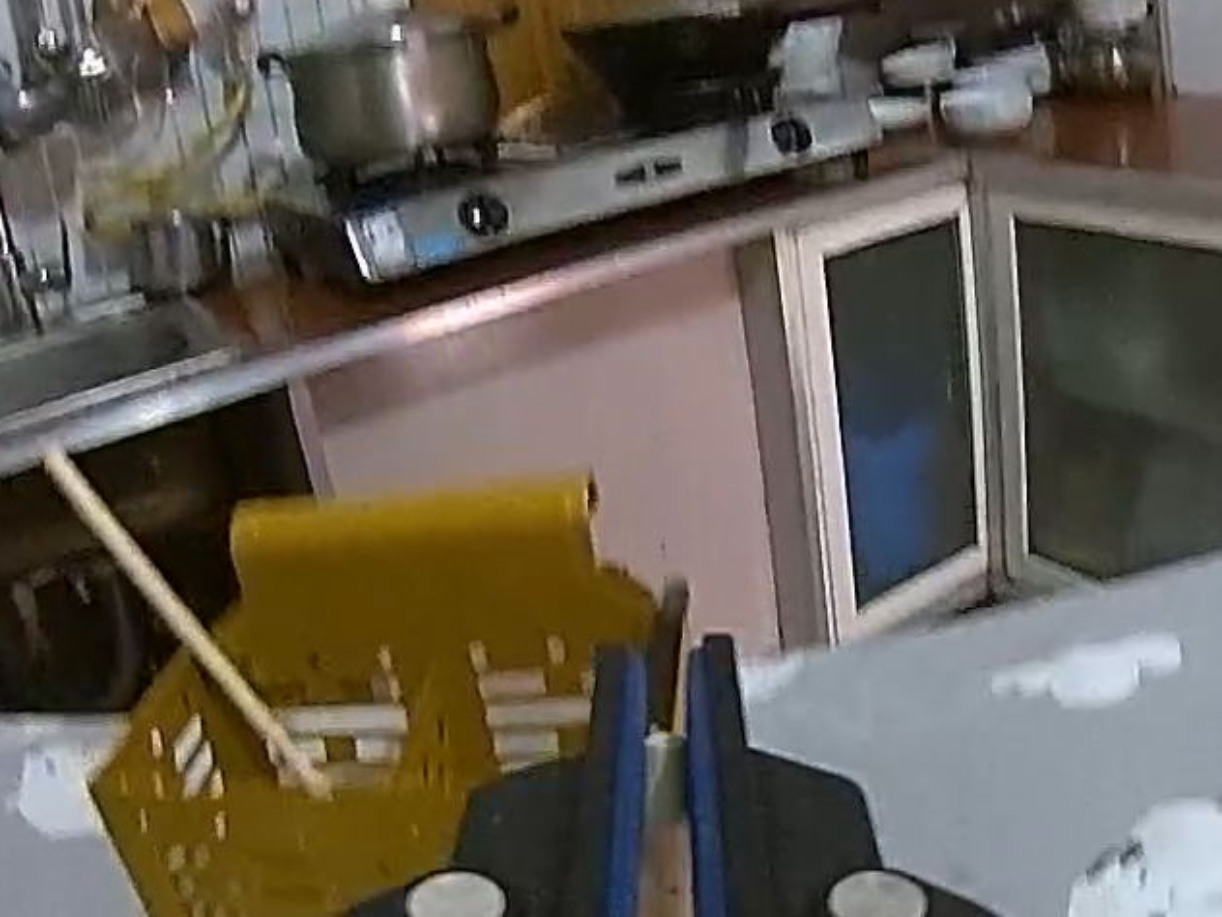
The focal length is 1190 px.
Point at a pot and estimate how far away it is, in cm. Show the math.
Position in the image: (387, 82)
Opposite edges: (381, 7), (416, 158)
Apparent span = √((416 - 381)² + (158 - 7)²) = 155 px
Actual span ≈ 17.8 cm
Distance = focal length × actual span / apparent span = 1190 × 17.8 / 155 = 136.7 cm
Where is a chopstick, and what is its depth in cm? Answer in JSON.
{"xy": [281, 753], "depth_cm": 33.7}
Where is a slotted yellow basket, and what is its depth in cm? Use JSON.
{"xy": [420, 641], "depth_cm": 33.1}
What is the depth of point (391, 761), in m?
0.344
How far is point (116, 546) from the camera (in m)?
0.327
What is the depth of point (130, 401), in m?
1.020
